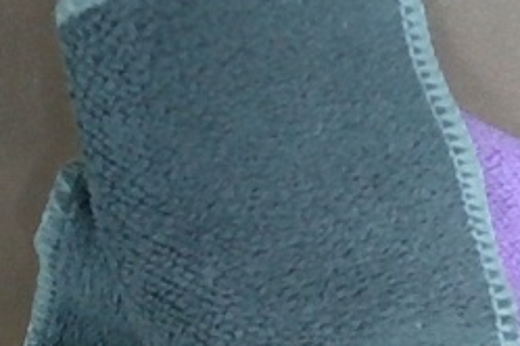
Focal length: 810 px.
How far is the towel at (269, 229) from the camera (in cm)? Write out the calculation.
Physical size: about 8.7 cm
Endpoints: (48, 203), (498, 256)
Size in the image = sqrt((498 - 48)^2 + (256 - 203)^2) = 453 px
Depth = focal length * physical size / size in the image = 810 * 8.7 / 453 = 15.6 cm
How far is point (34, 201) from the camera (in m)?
0.167
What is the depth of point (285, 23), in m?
0.144
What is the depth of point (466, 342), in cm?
14.5
